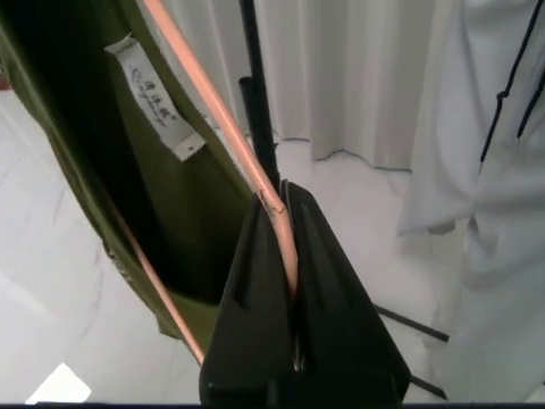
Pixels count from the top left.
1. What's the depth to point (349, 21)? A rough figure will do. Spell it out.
one hundred sixteen centimetres
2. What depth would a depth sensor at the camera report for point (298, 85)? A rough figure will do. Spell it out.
one hundred forty-four centimetres
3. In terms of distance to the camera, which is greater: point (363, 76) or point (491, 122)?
point (363, 76)
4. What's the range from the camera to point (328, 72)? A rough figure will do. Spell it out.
one hundred thirty-one centimetres
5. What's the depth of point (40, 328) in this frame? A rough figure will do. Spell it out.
one hundred seventeen centimetres
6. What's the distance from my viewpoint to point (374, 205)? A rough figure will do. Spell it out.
one hundred thirty-eight centimetres
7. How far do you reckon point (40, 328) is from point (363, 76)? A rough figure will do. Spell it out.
one hundred thirty-nine centimetres
